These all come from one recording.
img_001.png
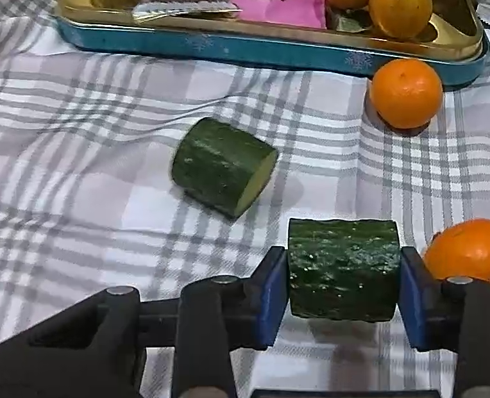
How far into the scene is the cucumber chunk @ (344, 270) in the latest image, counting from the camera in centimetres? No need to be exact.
13
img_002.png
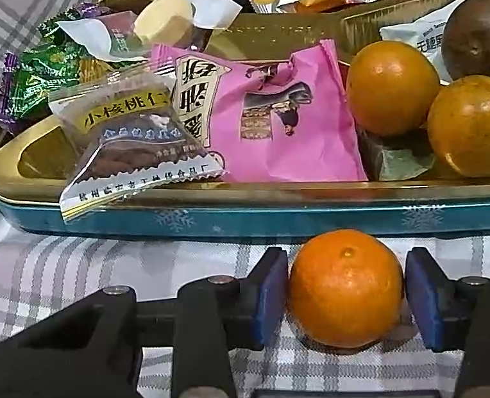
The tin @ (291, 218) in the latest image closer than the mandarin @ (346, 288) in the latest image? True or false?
false
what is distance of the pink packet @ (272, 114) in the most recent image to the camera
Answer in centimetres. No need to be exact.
19
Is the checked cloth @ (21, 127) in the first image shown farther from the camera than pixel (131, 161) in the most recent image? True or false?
true
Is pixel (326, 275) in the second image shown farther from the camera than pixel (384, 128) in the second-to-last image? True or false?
false
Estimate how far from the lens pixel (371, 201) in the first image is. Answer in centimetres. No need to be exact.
23
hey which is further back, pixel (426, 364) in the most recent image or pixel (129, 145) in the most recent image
pixel (129, 145) in the most recent image
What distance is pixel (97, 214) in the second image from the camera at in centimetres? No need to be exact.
20
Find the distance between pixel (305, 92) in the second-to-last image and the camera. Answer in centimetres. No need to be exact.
27
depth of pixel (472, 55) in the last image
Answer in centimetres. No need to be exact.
19
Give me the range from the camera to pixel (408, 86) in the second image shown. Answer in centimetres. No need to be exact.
16
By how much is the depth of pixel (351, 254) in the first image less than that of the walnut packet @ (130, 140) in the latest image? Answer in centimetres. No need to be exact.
5
